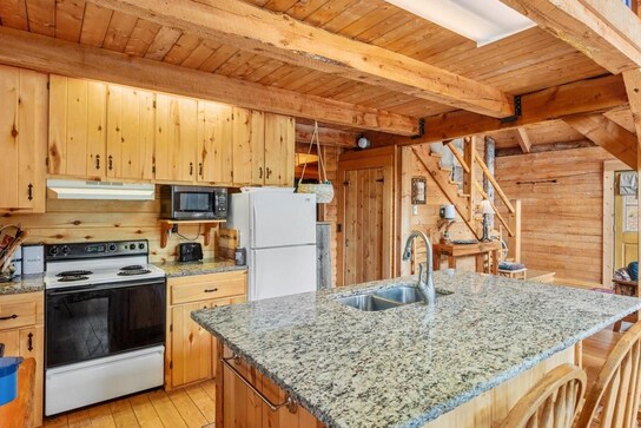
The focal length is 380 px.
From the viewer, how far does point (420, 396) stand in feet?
3.23

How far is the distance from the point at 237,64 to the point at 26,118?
1.41m

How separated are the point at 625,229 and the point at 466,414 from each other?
6.32m

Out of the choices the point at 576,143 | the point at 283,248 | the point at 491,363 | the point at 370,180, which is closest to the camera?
the point at 491,363

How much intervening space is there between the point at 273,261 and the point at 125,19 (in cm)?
200

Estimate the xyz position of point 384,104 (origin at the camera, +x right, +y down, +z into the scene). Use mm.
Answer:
(623, -1066, 3723)

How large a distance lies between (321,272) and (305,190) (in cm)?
196

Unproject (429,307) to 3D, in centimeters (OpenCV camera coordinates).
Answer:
(53, 45, 183)

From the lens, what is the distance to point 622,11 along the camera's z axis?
207cm

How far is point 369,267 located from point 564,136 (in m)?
4.46

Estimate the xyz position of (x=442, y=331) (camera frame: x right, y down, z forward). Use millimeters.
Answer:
(477, 463, 1478)

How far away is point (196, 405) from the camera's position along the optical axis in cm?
268

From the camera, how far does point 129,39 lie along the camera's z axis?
2.30 meters

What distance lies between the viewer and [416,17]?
81.3 inches

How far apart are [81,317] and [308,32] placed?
231 cm

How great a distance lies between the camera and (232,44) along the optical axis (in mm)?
1945

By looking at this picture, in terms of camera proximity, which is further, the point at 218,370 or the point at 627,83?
the point at 627,83

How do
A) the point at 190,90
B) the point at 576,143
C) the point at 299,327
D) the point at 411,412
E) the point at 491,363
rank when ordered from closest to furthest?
the point at 411,412
the point at 491,363
the point at 299,327
the point at 190,90
the point at 576,143

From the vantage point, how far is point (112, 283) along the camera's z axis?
8.40ft

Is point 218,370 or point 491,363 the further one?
point 218,370

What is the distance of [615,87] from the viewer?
285cm

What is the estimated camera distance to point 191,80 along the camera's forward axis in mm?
2779

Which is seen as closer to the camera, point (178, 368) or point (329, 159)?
point (178, 368)
